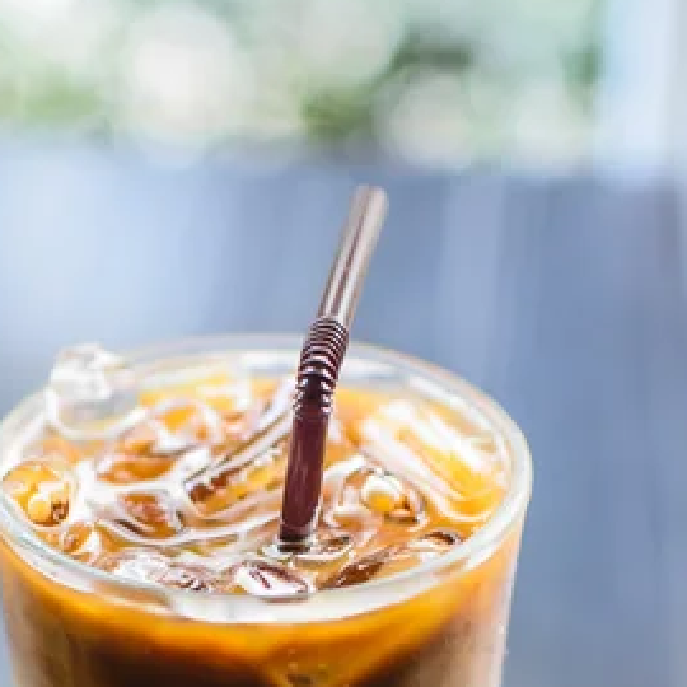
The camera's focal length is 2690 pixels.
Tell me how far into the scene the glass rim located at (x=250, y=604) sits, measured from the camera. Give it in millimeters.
425
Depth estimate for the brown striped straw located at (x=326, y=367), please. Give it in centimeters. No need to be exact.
43
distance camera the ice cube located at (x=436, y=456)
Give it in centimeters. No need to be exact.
48
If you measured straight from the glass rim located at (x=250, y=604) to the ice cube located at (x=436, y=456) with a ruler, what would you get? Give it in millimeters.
71
